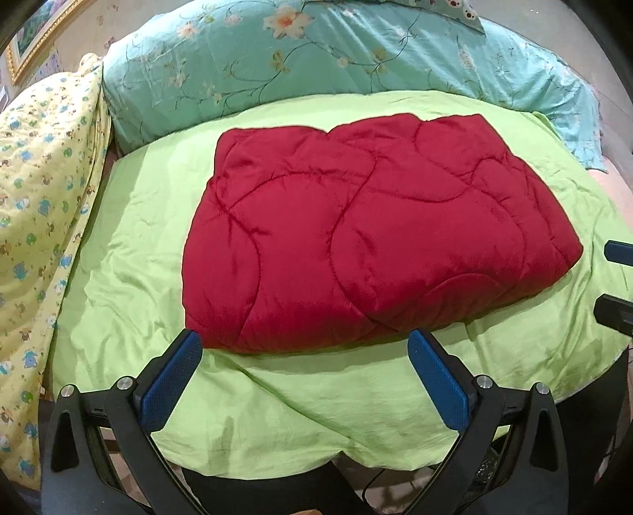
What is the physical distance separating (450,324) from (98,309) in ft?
1.58

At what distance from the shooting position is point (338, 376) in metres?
0.22

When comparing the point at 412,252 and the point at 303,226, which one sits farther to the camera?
the point at 303,226

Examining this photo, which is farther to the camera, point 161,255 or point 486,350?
point 161,255

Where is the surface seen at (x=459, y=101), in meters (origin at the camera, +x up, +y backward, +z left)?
(0.445, -0.477, -0.432)

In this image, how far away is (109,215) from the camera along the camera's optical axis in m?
0.42

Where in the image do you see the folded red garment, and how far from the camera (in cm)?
(368, 241), 19.0 cm

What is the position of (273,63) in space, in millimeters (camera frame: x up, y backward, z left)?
(467, -440, 76)

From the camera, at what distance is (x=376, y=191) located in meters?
0.22

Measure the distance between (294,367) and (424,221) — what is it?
18.3 centimetres

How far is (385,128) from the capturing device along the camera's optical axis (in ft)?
0.93

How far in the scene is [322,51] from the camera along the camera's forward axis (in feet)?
1.40

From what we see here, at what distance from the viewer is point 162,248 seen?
33.9 centimetres

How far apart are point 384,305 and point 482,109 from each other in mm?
705

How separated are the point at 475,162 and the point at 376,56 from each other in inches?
17.66

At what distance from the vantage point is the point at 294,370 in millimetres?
225

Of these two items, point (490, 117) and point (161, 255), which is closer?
point (161, 255)

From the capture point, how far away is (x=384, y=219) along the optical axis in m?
0.20
